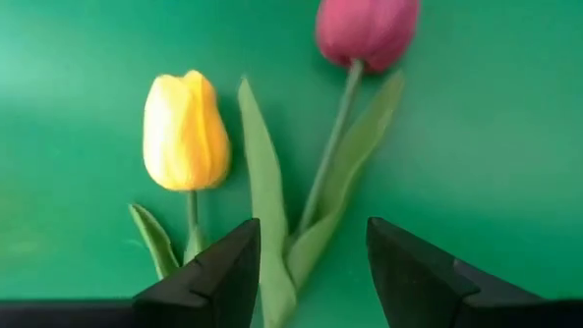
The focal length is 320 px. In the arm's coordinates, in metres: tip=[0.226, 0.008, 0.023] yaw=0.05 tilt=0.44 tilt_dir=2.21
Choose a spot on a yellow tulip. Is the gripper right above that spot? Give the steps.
Yellow tulip: pixel (185, 132)
Spot straight below the gripper: (328, 218)
Gap right in the picture ≈ -0.055 m
Gap up in the picture ≈ 0.035 m
Picture right, in the arm's axes = (cos(yaw), sin(yaw)) = (cos(0.05), sin(0.05)) = (0.999, 0.050)
Picture up, in the arm's axes = (-sin(yaw), cos(yaw)) = (-0.050, 0.999)
Move = gap right * picture right + gap up * picture up = -0.055 * (0.999, 0.050) + 0.035 * (-0.050, 0.999) = (-0.057, 0.032) m
Goal = tip + move = (0.226, 0.008) + (-0.057, 0.032) = (0.169, 0.040) m
Length of the move = sqrt((-0.057)^2 + 0.032^2) = 0.065 m
Lined up (within 0.02 m)? 0.065 >= 0.02, so no
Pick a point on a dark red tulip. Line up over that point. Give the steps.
Dark red tulip: pixel (365, 28)
Spot straight below the gripper: (328, 218)
Gap right in the picture ≈ 0.016 m
Gap up in the picture ≈ 0.069 m
Picture right, in the arm's axes = (cos(yaw), sin(yaw)) = (cos(0.05), sin(0.05)) = (0.999, 0.050)
Picture up, in the arm's axes = (-sin(yaw), cos(yaw)) = (-0.050, 0.999)
Move = gap right * picture right + gap up * picture up = 0.016 * (0.999, 0.050) + 0.069 * (-0.050, 0.999) = (0.013, 0.070) m
Goal = tip + move = (0.226, 0.008) + (0.013, 0.070) = (0.239, 0.078) m
Length of the move = sqrt(0.013^2 + 0.070^2) = 0.071 m
Lined up already (within 0.02 m)? 0.071 >= 0.02, so no
